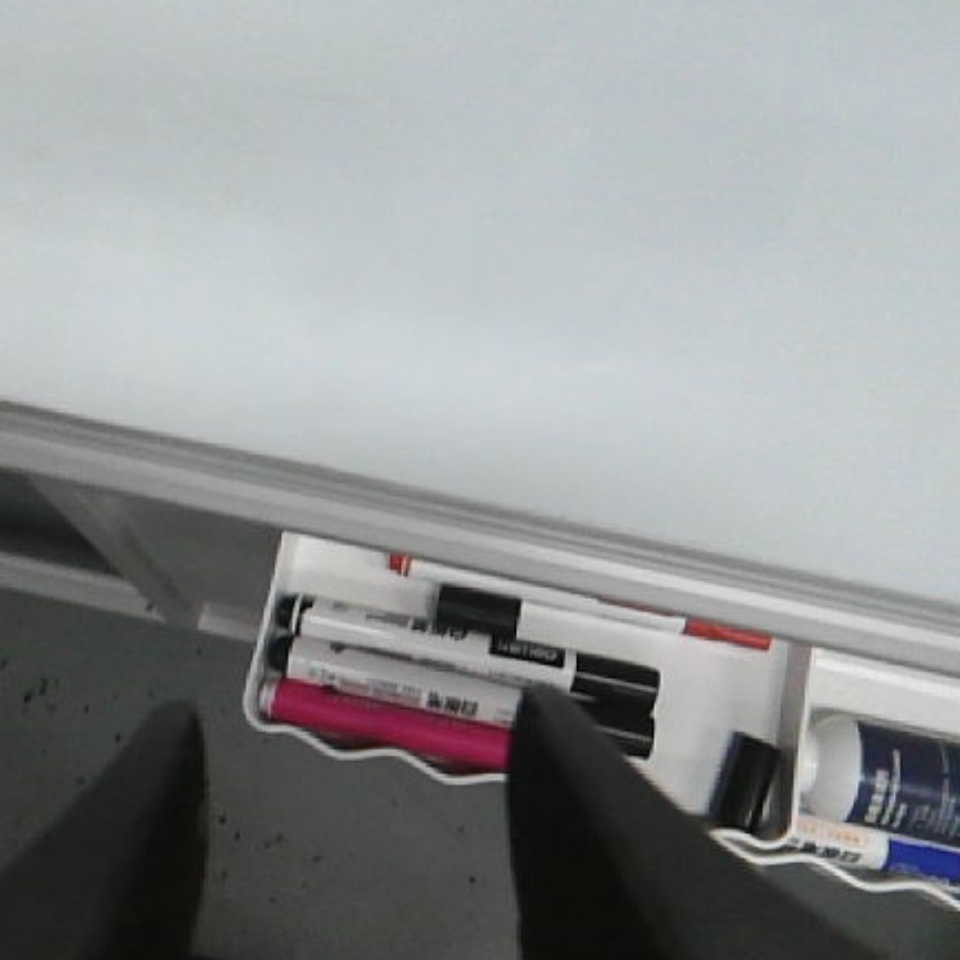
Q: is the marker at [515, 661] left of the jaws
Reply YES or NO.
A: NO
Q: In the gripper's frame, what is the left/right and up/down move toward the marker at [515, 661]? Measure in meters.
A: It's 0.060 meters to the right and 0.137 meters down.
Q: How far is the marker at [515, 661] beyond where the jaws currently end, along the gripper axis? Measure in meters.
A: Roughly 0.258 meters ahead of the tips.
